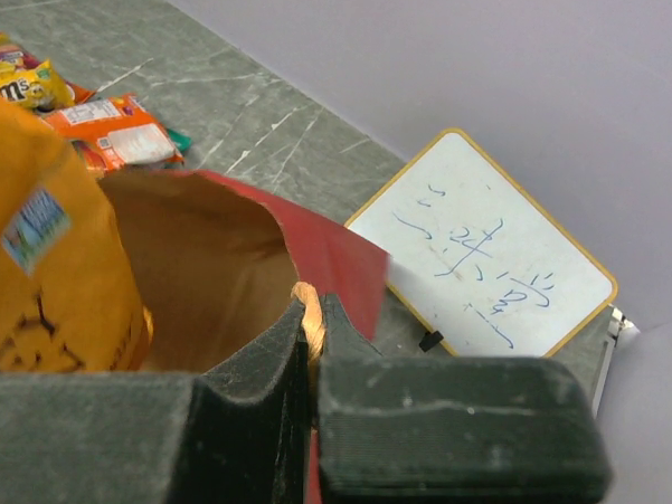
What depth does the camera see point column 510, row 50 at?
Looks like 51.4 cm.

Along the viewing direction, how far away is point column 654, row 243?
Around 58.2 cm.

Distance, point column 395, row 193 to point column 387, row 7?
Estimated: 23.9 cm.

I wonder if point column 567, row 315 is further away from the camera than point column 283, row 482. True or false?
True

How far does the camera sit from point column 395, row 193?
Close to 58.0 cm.

What's the depth of point column 387, row 7 in this frame?
55.6 cm, roughly.

For the log: distance between point column 283, row 482 and point column 510, row 50?
I'd say 56.6 cm.

